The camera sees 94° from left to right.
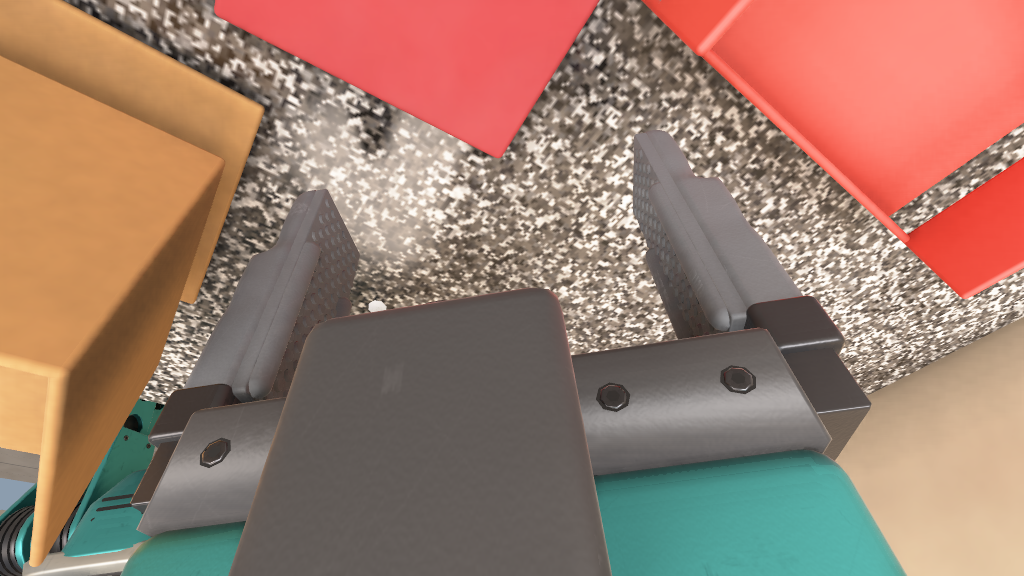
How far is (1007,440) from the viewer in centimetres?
26.0

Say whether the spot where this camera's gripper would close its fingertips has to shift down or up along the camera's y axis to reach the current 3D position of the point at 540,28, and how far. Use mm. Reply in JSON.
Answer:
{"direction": "up", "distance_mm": 49}

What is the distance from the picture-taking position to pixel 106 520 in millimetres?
523

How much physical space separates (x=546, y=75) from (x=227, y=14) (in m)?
0.09

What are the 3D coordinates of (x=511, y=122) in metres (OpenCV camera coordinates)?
(0.000, -0.056, 0.163)

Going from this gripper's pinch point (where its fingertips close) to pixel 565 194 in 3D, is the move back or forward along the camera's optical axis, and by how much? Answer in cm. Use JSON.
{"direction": "forward", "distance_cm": 4.2}

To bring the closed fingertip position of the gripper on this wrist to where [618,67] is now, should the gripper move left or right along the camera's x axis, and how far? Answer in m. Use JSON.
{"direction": "right", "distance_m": 0.045}

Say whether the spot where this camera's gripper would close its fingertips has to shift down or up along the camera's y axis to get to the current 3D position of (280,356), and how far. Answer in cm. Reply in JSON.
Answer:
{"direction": "down", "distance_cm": 4.4}

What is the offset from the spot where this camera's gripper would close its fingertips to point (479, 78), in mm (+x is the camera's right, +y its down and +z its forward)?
(-2, -38, -3)

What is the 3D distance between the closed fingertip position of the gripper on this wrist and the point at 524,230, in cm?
5.5

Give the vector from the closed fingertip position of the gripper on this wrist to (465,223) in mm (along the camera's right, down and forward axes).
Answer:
(-11, 1, 49)

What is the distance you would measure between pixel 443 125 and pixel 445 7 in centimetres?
3.6

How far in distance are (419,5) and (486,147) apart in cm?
4.8

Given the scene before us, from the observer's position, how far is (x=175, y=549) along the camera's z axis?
63 millimetres

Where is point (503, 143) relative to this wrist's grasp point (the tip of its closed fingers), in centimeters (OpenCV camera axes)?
(0.5, -2.2, 1.3)

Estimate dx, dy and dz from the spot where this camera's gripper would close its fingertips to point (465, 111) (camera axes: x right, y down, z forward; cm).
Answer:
(-0.7, -3.0, 0.4)

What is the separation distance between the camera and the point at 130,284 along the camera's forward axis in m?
0.10

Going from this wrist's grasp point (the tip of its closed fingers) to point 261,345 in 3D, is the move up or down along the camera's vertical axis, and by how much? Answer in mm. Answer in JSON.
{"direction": "down", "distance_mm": 41}

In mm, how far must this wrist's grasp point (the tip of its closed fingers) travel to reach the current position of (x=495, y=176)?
37

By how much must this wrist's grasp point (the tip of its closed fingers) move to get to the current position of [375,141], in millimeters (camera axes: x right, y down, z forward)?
(-42, -25, 21)
